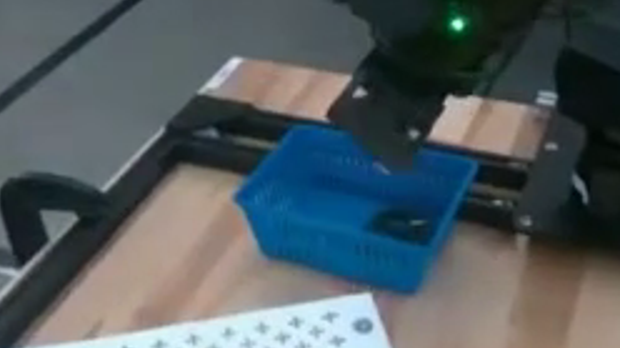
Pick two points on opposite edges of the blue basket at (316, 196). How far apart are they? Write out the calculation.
Real size ≈ 15.6 cm
Edge pixels: (252, 175), (447, 229)
Apparent size = sqrt((447 - 252)^2 + (229 - 175)^2) = 202 px
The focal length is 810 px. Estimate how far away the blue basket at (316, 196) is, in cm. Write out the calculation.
Distance = focal length * real size / apparent size = 810 * 15.6 / 202 = 62.6 cm
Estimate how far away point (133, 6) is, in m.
3.111
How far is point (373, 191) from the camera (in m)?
0.664
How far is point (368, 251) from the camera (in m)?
0.572
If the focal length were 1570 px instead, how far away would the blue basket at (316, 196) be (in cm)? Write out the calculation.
Distance = focal length * real size / apparent size = 1570 * 15.6 / 202 = 121.2 cm
